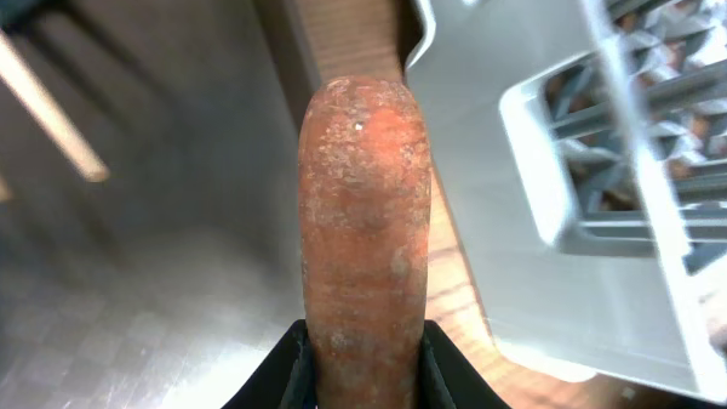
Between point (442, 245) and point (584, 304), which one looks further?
point (442, 245)

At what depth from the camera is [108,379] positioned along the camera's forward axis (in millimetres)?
149

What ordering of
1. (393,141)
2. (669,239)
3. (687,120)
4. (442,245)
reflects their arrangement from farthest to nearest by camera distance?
(687,120)
(442,245)
(669,239)
(393,141)

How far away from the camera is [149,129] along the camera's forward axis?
0.523 feet

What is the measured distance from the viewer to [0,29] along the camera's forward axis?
0.144 metres

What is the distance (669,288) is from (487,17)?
0.105m

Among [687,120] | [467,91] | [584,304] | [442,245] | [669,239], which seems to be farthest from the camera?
[687,120]

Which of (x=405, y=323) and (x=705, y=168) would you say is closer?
(x=405, y=323)

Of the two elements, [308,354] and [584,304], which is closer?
[308,354]

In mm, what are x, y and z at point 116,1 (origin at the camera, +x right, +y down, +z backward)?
(-101, -83, -158)

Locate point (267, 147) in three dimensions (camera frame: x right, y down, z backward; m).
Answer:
(-0.043, -0.025, -0.174)

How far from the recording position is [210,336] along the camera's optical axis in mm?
162

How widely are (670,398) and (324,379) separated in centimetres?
26.6

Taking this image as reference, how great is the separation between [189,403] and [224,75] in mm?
137

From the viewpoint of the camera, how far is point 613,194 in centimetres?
21.5

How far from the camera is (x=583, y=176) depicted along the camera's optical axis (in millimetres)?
219

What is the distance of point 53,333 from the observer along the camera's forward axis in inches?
5.71

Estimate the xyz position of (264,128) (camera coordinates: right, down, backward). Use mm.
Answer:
(-44, -34, -174)

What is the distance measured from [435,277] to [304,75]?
0.115 metres

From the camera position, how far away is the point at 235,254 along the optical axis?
16.7 cm

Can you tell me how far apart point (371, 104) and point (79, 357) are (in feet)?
0.497

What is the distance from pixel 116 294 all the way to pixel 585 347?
0.182 metres

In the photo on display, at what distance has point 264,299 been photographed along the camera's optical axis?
169 mm
